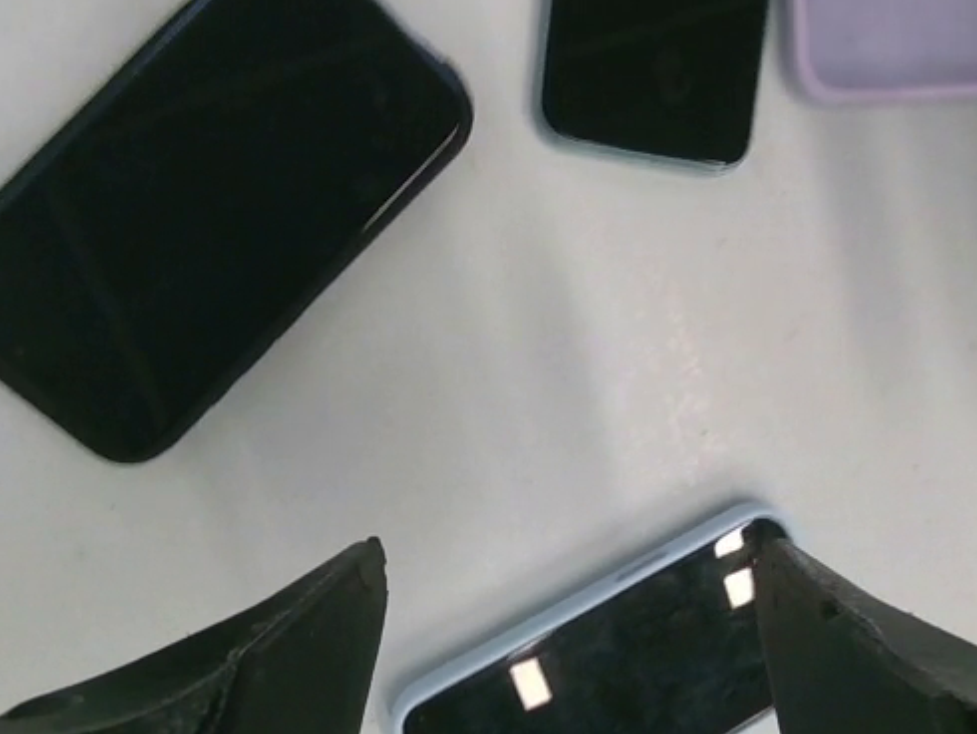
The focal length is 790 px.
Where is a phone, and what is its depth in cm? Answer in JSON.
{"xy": [178, 226], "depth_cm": 21.1}
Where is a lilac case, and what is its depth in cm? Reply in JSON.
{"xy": [882, 32], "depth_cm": 25.7}
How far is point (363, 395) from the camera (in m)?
0.24
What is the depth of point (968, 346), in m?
0.28
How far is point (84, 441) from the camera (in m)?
0.21
